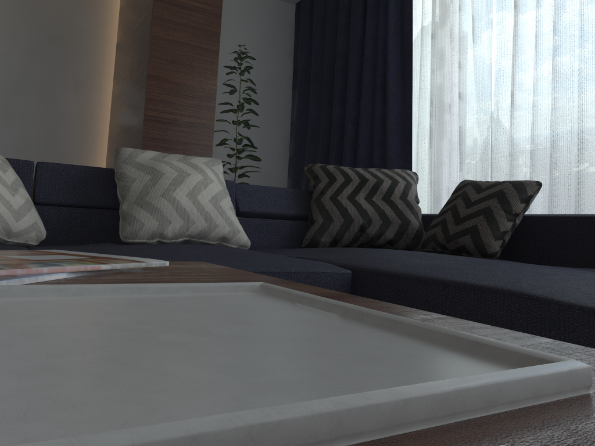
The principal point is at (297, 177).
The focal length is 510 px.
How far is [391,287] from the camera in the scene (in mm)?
1413

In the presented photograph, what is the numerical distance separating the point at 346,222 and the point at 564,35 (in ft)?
4.96

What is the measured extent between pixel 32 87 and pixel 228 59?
1592mm

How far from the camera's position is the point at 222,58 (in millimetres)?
4530

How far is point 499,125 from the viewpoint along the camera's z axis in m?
2.94

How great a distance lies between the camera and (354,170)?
2.54 meters

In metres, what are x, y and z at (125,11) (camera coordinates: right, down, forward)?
(-1.30, -1.25, 3.88)

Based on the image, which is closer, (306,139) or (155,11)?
(155,11)

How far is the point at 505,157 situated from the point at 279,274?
6.60 feet

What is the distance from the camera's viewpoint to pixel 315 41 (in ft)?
15.0

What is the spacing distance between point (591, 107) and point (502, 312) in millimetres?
1837

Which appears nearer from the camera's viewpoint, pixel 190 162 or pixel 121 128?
pixel 190 162

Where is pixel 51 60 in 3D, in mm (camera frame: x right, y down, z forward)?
(-1879, -895, 3920)

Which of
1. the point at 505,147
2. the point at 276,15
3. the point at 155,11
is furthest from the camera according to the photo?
the point at 276,15

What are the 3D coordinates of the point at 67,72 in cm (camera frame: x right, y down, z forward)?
(-178, -81, 397)

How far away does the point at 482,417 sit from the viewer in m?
0.18

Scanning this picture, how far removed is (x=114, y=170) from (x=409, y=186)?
1.35m

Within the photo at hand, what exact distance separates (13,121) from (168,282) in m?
3.80

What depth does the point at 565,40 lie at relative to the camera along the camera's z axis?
2637mm

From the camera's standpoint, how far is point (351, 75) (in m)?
4.02

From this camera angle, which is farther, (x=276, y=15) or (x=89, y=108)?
(x=276, y=15)

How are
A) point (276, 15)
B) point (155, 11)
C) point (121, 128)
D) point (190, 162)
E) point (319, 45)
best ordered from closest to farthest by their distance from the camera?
point (190, 162) < point (155, 11) < point (121, 128) < point (319, 45) < point (276, 15)

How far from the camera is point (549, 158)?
8.60ft
